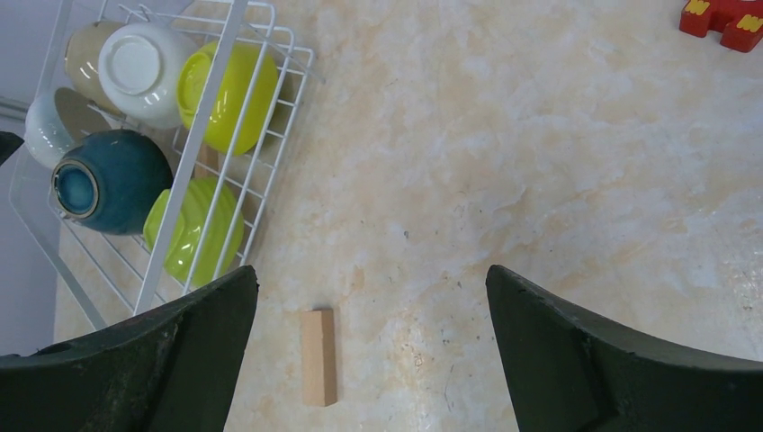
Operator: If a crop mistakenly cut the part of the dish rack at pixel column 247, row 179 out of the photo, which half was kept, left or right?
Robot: Right
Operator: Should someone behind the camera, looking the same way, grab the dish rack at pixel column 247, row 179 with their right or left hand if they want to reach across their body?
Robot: Right
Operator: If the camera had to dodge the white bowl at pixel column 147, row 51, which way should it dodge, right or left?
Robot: Right
